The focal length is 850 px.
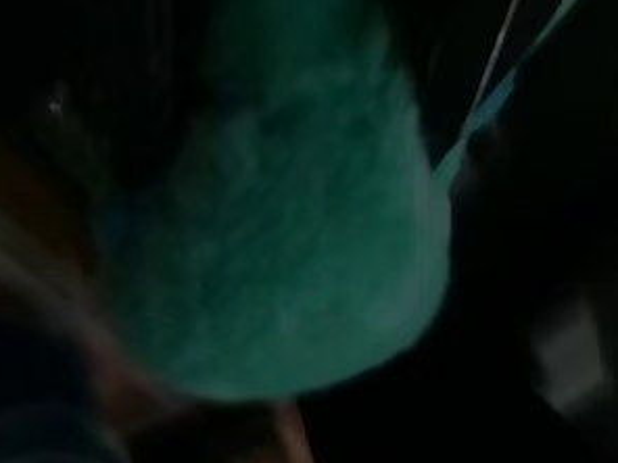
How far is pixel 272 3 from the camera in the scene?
68 millimetres

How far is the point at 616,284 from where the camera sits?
1.142 metres

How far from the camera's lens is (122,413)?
0.884 m

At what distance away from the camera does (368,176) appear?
74 mm

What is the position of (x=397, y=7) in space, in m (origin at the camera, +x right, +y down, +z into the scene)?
(0.007, -0.018, 0.070)

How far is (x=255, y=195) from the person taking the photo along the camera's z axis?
0.241ft

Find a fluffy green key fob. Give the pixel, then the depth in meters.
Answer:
[280,249], 0.075 meters

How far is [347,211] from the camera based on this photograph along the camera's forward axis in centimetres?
7.4

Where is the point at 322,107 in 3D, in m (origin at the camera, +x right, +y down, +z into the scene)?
(0.001, -0.010, 0.071)

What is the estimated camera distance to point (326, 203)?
0.074m

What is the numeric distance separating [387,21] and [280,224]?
0.062 ft

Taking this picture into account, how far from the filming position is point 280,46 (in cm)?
6.9

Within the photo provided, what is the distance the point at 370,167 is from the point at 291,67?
0.036 ft
